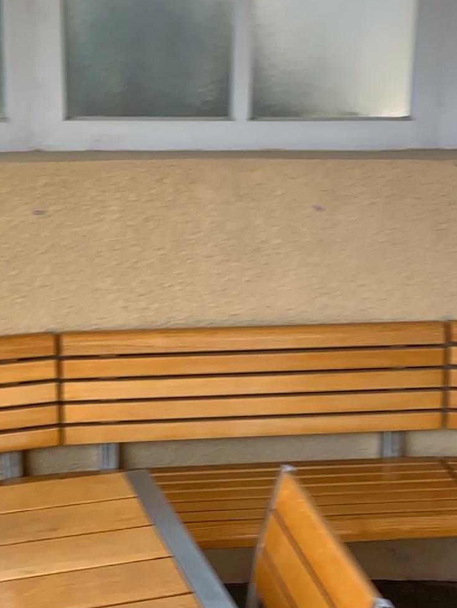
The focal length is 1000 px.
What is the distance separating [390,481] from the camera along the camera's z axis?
264cm

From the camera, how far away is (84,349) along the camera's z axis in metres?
2.63

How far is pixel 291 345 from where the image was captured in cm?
275

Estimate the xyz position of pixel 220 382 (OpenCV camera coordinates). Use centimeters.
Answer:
(-2, 21, 273)

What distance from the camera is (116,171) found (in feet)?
8.54

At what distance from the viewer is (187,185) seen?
2.67 metres

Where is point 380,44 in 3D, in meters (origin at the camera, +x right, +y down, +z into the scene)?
(0.42, -0.73, 2.81)

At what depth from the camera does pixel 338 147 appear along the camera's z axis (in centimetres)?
272

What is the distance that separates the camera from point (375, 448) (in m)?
2.86

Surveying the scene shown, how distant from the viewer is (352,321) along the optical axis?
284cm

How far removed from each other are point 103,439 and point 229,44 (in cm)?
113

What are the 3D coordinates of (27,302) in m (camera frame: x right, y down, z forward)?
(-0.53, 0.00, 2.64)

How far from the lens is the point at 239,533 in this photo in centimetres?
234
